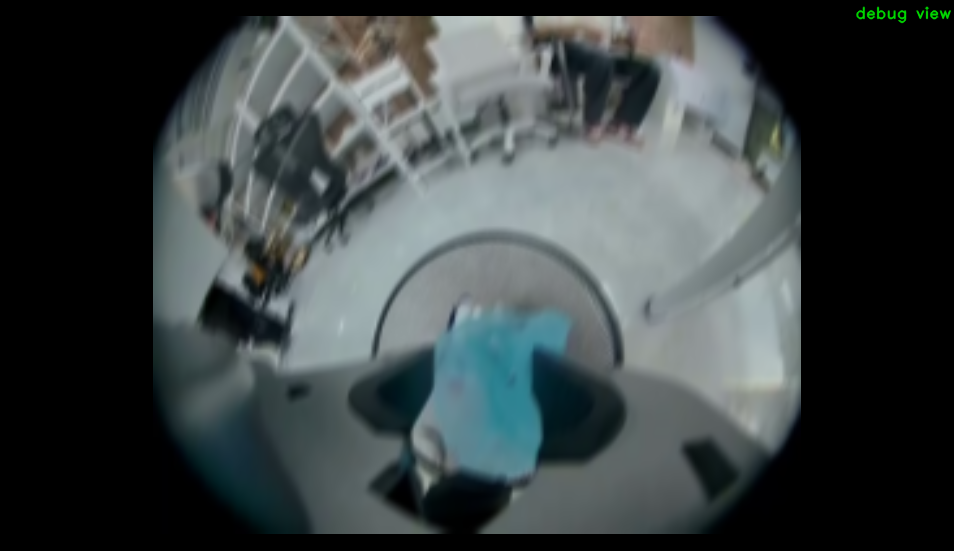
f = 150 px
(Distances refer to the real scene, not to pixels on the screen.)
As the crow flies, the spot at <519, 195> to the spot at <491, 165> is 355 mm.
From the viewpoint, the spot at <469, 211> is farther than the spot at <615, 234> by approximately 252 mm.
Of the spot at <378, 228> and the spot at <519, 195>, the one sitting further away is the spot at <378, 228>.
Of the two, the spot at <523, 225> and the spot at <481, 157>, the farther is the spot at <481, 157>.
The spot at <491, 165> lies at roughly 742 mm from the camera.
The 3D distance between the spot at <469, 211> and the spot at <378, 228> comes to 671 mm.
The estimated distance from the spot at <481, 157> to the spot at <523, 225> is 695 mm.
